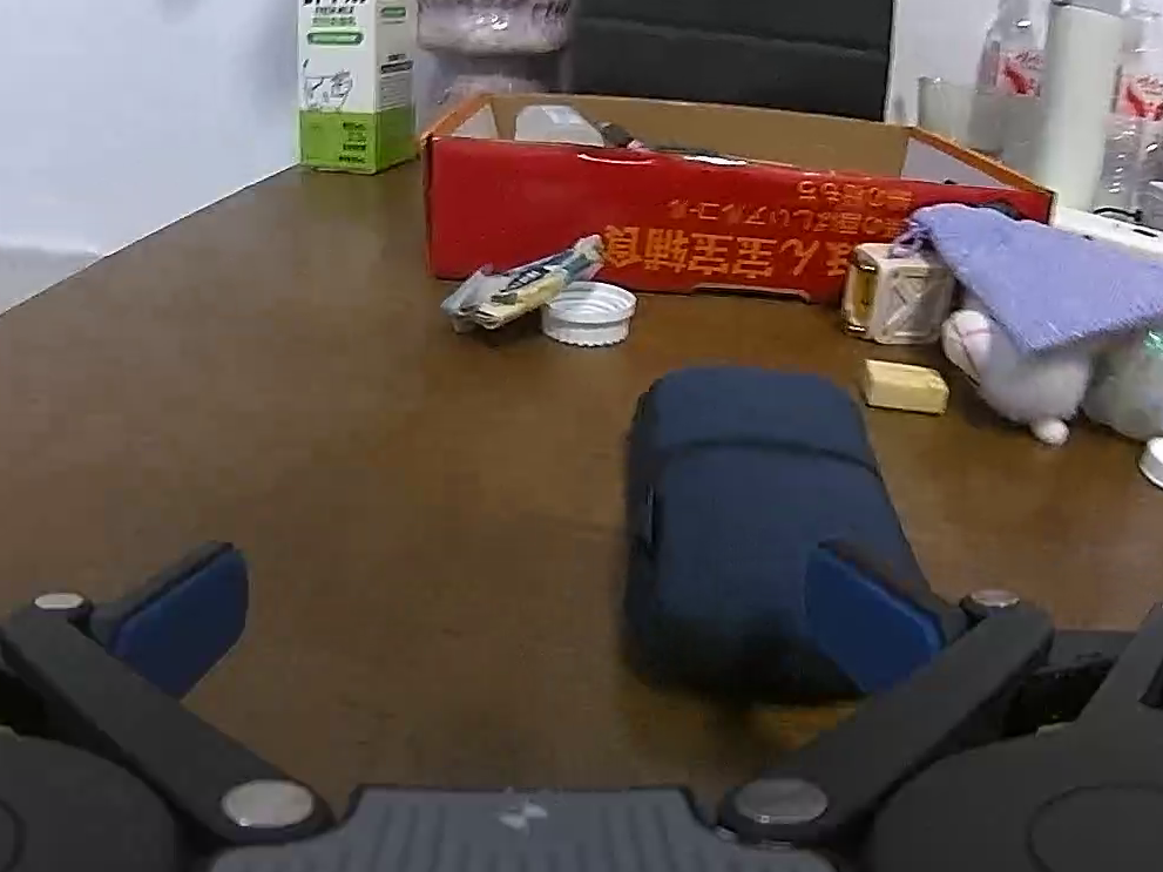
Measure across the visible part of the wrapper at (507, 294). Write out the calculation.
Physical size ≈ 7.0 cm
Edges: (447, 314), (602, 263)
Apparent size = √((602 − 447)² + (314 − 263)²) = 163 px
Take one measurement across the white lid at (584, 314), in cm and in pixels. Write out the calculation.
Physical size ≈ 3.7 cm
Edges: (544, 311), (632, 319)
Apparent size = √((632 − 544)² + (319 − 311)²) = 88 px
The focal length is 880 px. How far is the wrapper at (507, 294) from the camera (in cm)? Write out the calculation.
Distance from the camera = focal length × physical size ÷ apparent size = 880 × 7.0 ÷ 163 = 37.8 cm
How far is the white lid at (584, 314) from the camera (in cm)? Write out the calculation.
Distance from the camera = focal length × physical size ÷ apparent size = 880 × 3.7 ÷ 88 = 37.0 cm
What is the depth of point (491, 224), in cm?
42.2
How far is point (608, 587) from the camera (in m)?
0.220
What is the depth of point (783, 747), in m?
0.168
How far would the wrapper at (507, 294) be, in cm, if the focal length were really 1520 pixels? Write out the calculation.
Distance from the camera = focal length × physical size ÷ apparent size = 1520 × 7.0 ÷ 163 = 65.3 cm
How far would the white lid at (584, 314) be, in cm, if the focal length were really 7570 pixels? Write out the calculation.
Distance from the camera = focal length × physical size ÷ apparent size = 7570 × 3.7 ÷ 88 = 318.3 cm
